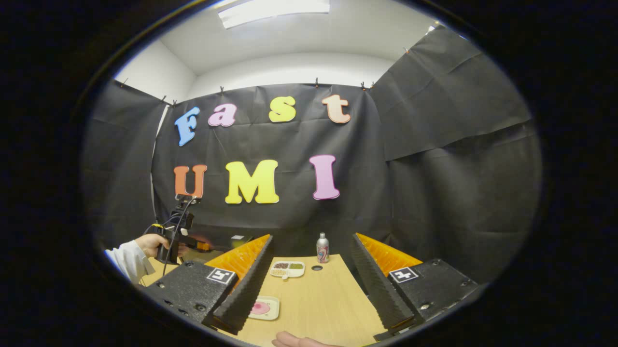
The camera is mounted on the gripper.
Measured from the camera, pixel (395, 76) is 68 centimetres away.
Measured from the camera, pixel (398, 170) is 83 centimetres away.
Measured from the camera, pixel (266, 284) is 46 centimetres away.
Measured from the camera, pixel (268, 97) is 96 centimetres away.
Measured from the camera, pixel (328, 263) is 65 centimetres away.
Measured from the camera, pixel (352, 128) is 95 centimetres away.
